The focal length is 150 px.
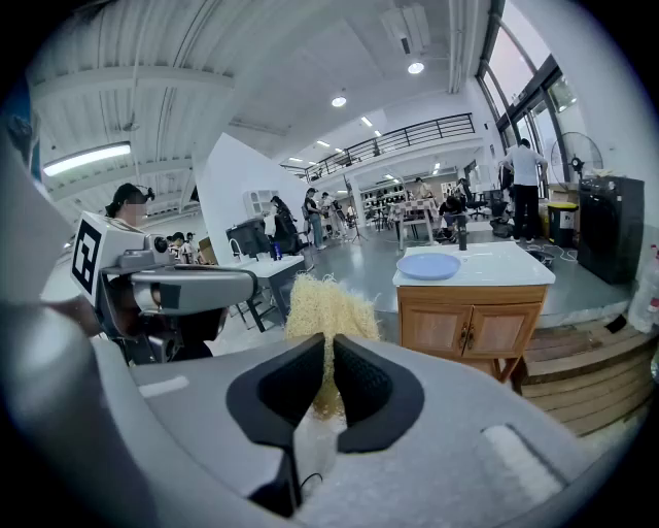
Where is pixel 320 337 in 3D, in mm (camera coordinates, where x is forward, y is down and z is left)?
(99, 54, 6)

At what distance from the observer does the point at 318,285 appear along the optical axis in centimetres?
12.4

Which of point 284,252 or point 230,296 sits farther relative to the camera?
point 284,252

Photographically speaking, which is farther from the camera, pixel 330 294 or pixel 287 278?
pixel 287 278

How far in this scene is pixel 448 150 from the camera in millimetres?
3631

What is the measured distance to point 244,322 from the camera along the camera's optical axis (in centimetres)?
165.3

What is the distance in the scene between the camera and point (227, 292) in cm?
10.6

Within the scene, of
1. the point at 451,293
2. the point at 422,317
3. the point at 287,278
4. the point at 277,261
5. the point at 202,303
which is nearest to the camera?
the point at 202,303

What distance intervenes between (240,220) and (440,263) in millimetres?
3454

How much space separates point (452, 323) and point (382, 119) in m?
6.473

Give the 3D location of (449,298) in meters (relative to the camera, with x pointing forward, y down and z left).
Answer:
(0.449, 0.136, -0.411)

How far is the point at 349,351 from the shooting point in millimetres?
84

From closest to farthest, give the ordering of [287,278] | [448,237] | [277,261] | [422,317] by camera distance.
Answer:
1. [422,317]
2. [287,278]
3. [277,261]
4. [448,237]

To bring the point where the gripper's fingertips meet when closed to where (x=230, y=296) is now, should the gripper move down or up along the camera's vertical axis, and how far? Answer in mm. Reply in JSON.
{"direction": "up", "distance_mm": 24}

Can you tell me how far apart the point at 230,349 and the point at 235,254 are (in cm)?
149.5

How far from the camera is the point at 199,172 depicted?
2003mm

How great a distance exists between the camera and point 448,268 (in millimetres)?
499

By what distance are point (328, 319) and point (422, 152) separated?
6128 millimetres

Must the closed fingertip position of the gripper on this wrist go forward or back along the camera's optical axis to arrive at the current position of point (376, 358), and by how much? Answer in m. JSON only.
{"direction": "back", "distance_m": 0.036}

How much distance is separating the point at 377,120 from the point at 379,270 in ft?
18.211

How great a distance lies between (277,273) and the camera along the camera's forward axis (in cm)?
110.6

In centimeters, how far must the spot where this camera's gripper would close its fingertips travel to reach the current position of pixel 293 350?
2.9

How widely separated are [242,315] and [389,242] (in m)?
2.788

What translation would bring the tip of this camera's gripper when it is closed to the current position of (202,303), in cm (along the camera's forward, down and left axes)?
(-1.2, -2.0, 8.7)

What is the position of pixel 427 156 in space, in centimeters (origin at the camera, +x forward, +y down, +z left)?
(405.8, -335.7, -321.8)

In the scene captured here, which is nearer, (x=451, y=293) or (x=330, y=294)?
(x=330, y=294)

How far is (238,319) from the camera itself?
1808mm
